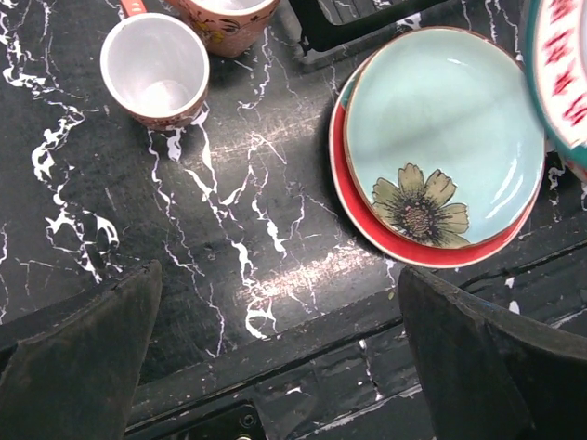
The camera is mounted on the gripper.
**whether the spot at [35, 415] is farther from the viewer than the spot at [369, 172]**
No.

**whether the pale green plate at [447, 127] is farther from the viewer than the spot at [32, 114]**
Yes.

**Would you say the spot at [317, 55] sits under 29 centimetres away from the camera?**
No.

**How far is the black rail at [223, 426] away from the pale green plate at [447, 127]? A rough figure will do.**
About 34 centimetres.

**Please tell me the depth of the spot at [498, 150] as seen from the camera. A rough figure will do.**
About 38 centimetres.

